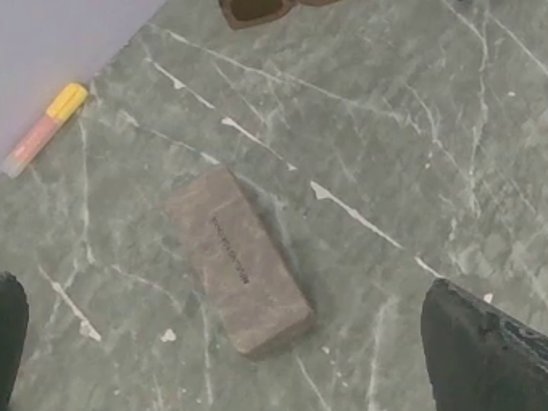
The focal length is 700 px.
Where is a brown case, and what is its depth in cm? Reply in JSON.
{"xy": [252, 289], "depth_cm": 54.8}
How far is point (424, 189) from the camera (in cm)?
57.4
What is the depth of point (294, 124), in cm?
63.7
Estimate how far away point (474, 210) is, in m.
0.554
